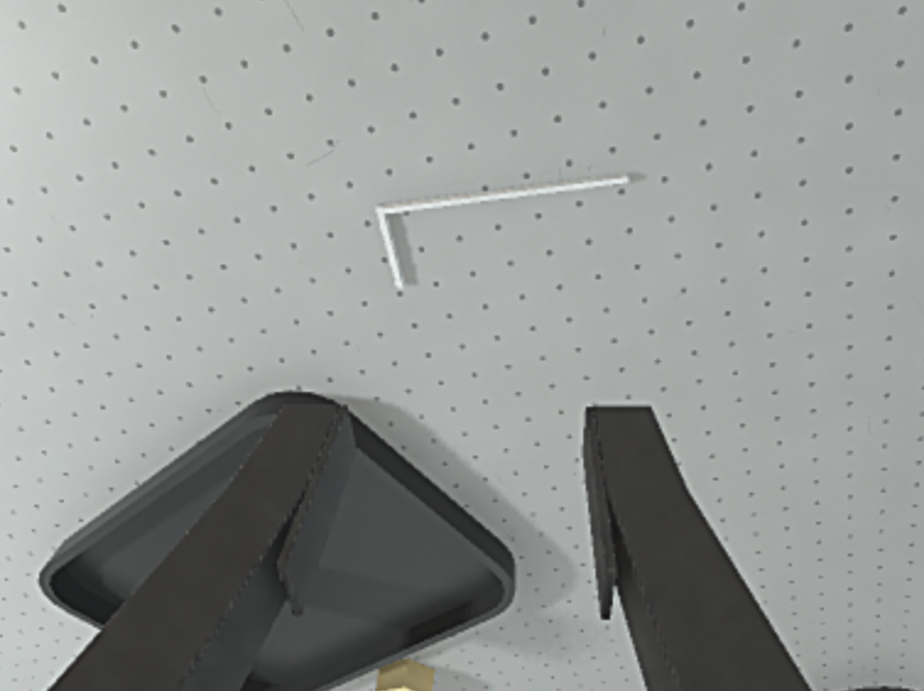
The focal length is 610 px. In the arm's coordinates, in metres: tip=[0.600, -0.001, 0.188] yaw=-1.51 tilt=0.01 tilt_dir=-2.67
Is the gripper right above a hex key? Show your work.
Hex key: at (479, 199)
Going straight down, the gripper lands at: (493, 200)
Offset right in the image: about -0.005 m
Offset up in the image: about 0.000 m
Image right, in the arm's axes = (cos(yaw), sin(yaw)) = (cos(-1.51), sin(-1.51)) = (0.061, -0.998)
Image up, in the arm's axes = (-sin(yaw), cos(yaw)) = (0.998, 0.061)
Move = offset right * image right + offset up * image up = -0.005 * (0.061, -0.998) + 0.000 * (0.998, 0.061) = (0.000, 0.005) m
Target = tip + move = (0.600, -0.001) + (0.000, 0.005) = (0.600, 0.004) m
Distance to move = sqrt(0.000^2 + 0.005^2) = 0.005 m
Lined up (within 0.02 m)? 0.005 < 0.02, so yes
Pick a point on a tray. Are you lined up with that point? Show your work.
Tray: at (361, 581)
Going straight down, the gripper lands at: (493, 200)
Offset right in the image: about -0.074 m
Offset up in the image: about -0.199 m
Image right, in the arm's axes = (cos(yaw), sin(yaw)) = (cos(-1.51), sin(-1.51)) = (0.061, -0.998)
Image up, in the arm's axes = (-sin(yaw), cos(yaw)) = (0.998, 0.061)
Move = offset right * image right + offset up * image up = -0.074 * (0.061, -0.998) + (-0.199) * (0.998, 0.061) = (-0.203, 0.062) m
Target = tip + move = (0.600, -0.001) + (-0.203, 0.062) = (0.397, 0.061) m
Distance to move = sqrt((-0.203)^2 + 0.062^2) = 0.212 m
Lined up (within 0.02 m)? 0.212 >= 0.02, so no
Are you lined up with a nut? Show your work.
Nut: at (405, 682)
Going straight down, the gripper lands at: (493, 200)
Offset right in the image: about -0.058 m
Offset up in the image: about -0.274 m
Image right, in the arm's axes = (cos(yaw), sin(yaw)) = (cos(-1.51), sin(-1.51)) = (0.061, -0.998)
Image up, in the arm's axes = (-sin(yaw), cos(yaw)) = (0.998, 0.061)
Move = offset right * image right + offset up * image up = -0.058 * (0.061, -0.998) + (-0.274) * (0.998, 0.061) = (-0.277, 0.041) m
Target = tip + move = (0.600, -0.001) + (-0.277, 0.041) = (0.323, 0.040) m
Distance to move = sqrt((-0.277)^2 + 0.041^2) = 0.280 m
Lined up (within 0.02 m)? 0.280 >= 0.02, so no
